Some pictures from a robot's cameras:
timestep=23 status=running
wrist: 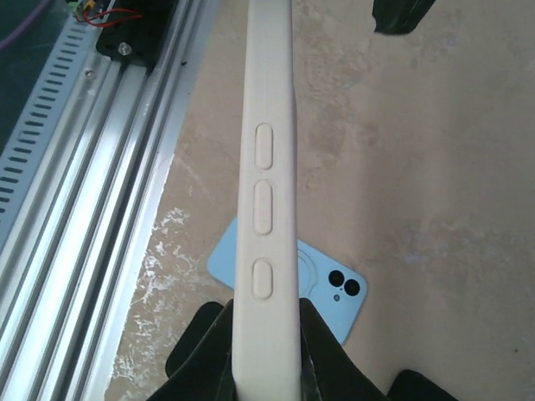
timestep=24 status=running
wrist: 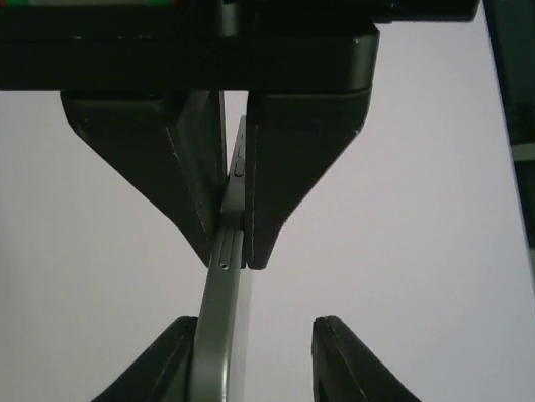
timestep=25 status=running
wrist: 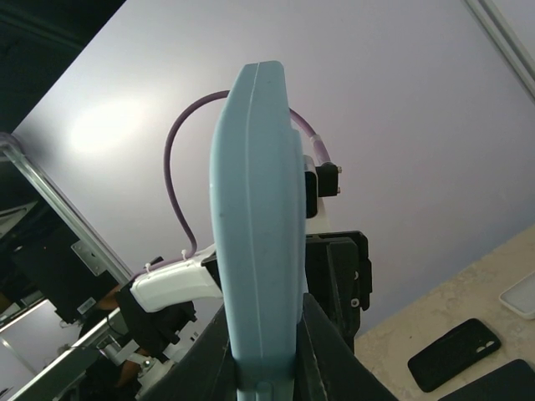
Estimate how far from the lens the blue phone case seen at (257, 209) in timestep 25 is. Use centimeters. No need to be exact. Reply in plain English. The depth is 6 cm.
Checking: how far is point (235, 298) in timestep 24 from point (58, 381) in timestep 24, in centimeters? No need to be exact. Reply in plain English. Best guess: 50 cm.
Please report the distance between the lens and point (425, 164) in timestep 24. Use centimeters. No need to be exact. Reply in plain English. I'd say 60 cm.
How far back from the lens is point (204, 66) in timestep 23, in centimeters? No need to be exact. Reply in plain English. About 41 cm.
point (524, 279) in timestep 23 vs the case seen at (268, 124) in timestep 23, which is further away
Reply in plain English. Farther: point (524, 279) in timestep 23
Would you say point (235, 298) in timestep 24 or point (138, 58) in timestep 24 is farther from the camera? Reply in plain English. Point (235, 298) in timestep 24, I'd say.
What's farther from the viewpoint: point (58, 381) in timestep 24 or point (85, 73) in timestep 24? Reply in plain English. That's point (58, 381) in timestep 24.
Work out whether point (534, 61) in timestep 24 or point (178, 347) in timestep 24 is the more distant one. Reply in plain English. point (534, 61) in timestep 24
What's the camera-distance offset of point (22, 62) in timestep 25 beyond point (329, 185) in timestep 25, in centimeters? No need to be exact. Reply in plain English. Point (22, 62) in timestep 25 sits 294 cm further back.
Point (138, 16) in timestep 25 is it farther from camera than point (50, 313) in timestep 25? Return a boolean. False
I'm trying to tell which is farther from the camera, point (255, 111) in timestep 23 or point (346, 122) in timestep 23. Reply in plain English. Point (346, 122) in timestep 23 is the more distant one.
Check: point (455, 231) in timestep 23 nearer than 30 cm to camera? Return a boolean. False
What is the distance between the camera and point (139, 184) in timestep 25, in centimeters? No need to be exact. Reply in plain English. Looks like 82 cm.
